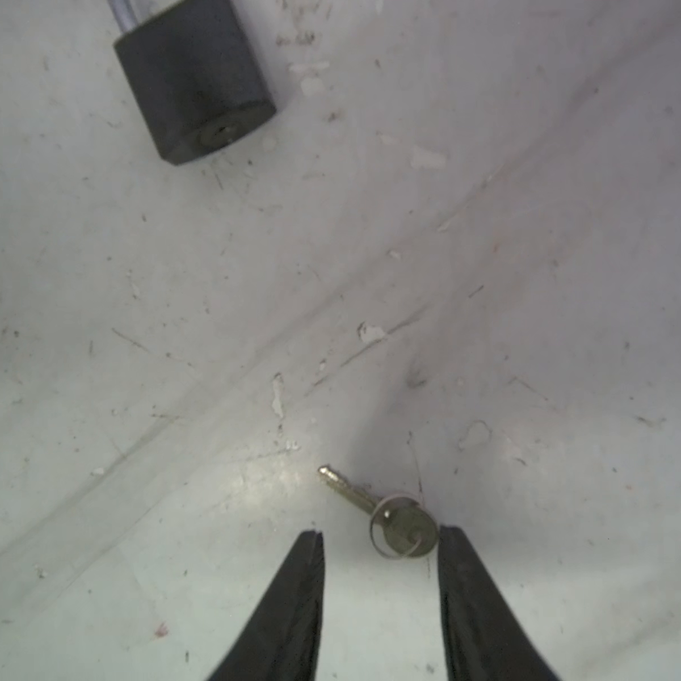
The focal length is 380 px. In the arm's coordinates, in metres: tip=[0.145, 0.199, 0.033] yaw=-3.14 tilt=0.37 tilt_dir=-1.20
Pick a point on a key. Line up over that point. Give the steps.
Key: pixel (371, 505)
Spot straight below the gripper: (382, 500)
Error right in the image ≈ -0.003 m
Error up in the image ≈ -0.001 m
Image right, in the arm's axes = (cos(yaw), sin(yaw)) = (cos(-3.14), sin(-3.14)) = (-1.000, -0.002)
Image up, in the arm's axes = (-sin(yaw), cos(yaw)) = (0.002, -1.000)
Move = error right · image right + error up · image up = -0.003 · (-1.000, -0.002) + (-0.001) · (0.002, -1.000) = (0.003, 0.001) m
Target = tip + move = (0.145, 0.199) + (0.003, 0.001) = (0.148, 0.200) m
Length of the move = √(0.003² + 0.001²) = 0.003 m
Lined up already (within 0.02 m)? 0.003 < 0.02, so yes
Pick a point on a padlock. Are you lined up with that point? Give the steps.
Padlock: pixel (193, 82)
Spot straight below the gripper: (382, 500)
Error right in the image ≈ -0.045 m
Error up in the image ≈ 0.106 m
Image right, in the arm's axes = (cos(yaw), sin(yaw)) = (cos(-3.14), sin(-3.14)) = (-1.000, -0.002)
Image up, in the arm's axes = (-sin(yaw), cos(yaw)) = (0.002, -1.000)
Move = error right · image right + error up · image up = -0.045 · (-1.000, -0.002) + 0.106 · (0.002, -1.000) = (0.045, -0.106) m
Target = tip + move = (0.145, 0.199) + (0.045, -0.106) = (0.190, 0.093) m
Length of the move = √(0.045² + (-0.106)²) = 0.115 m
Lined up (within 0.02 m)? 0.115 ≥ 0.02, so no
